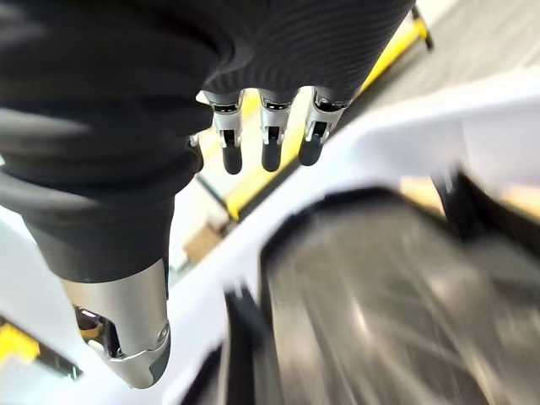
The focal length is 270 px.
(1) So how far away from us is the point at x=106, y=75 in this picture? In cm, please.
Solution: Its depth is about 4.3 centimetres.
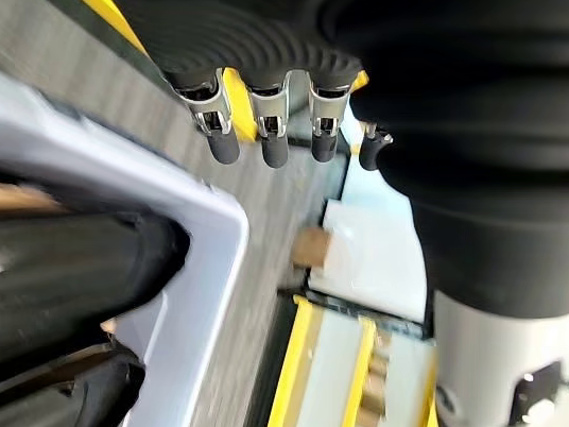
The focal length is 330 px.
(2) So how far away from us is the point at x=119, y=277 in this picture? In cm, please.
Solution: Its depth is about 41.6 centimetres.
